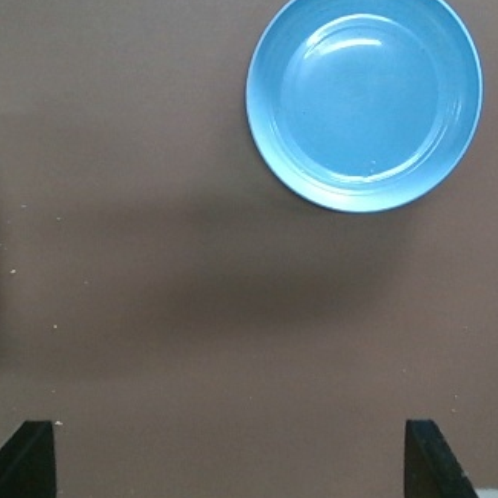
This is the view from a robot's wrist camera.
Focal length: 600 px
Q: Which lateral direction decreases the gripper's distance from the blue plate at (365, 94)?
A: Right
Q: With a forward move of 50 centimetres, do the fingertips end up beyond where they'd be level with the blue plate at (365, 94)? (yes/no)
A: Yes
